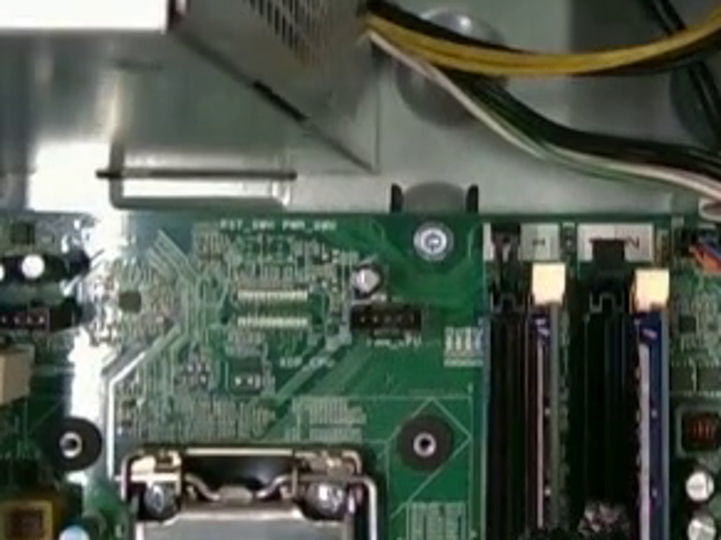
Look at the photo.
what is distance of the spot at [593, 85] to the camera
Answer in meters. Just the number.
0.219
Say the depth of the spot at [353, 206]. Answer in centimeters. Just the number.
22.3
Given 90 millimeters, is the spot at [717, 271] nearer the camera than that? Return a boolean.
false
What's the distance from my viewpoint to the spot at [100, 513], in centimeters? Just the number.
22.2
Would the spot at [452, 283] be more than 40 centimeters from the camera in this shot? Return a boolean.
false
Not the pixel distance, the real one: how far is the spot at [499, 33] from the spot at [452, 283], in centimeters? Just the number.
5.9
